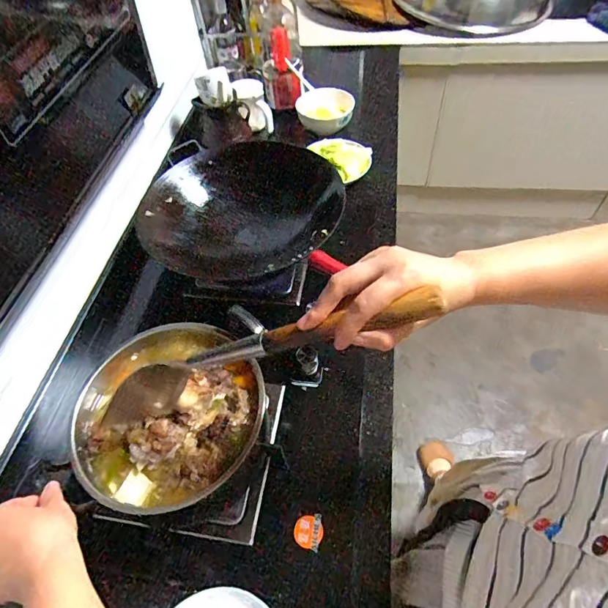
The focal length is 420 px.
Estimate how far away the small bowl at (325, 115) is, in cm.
114.9
